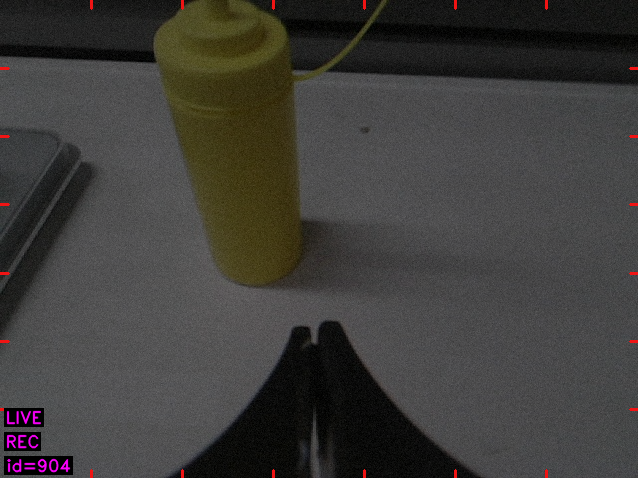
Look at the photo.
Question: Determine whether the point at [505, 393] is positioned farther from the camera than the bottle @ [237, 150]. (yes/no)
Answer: yes

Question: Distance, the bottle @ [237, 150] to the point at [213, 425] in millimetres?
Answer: 159 mm

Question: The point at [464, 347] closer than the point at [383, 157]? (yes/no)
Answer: yes

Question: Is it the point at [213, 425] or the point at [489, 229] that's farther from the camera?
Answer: the point at [489, 229]

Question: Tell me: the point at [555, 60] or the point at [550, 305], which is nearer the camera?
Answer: the point at [550, 305]

